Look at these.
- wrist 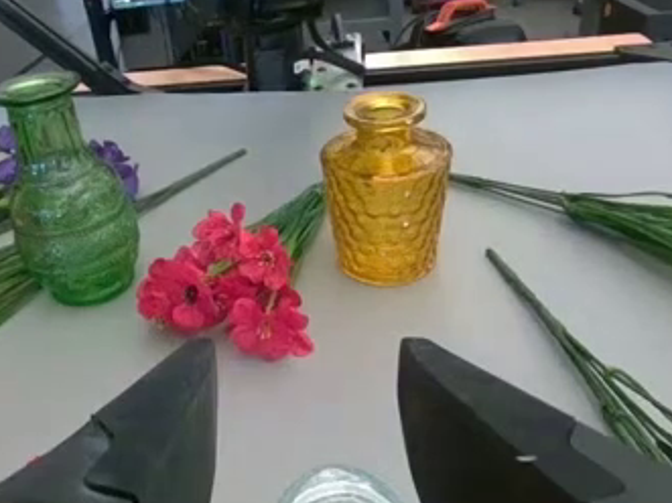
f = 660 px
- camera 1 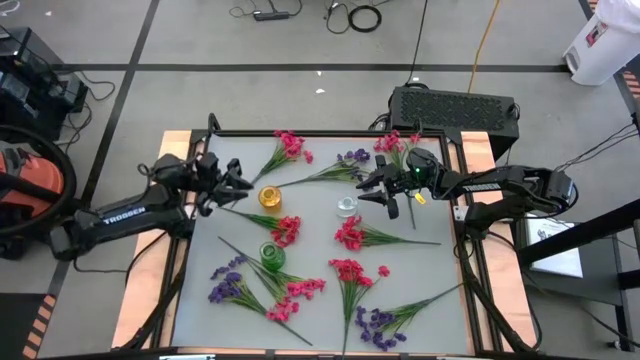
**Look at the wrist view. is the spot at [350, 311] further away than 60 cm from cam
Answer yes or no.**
no

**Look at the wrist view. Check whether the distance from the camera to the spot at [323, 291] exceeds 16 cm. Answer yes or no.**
yes

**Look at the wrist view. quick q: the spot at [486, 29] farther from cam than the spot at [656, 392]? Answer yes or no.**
yes

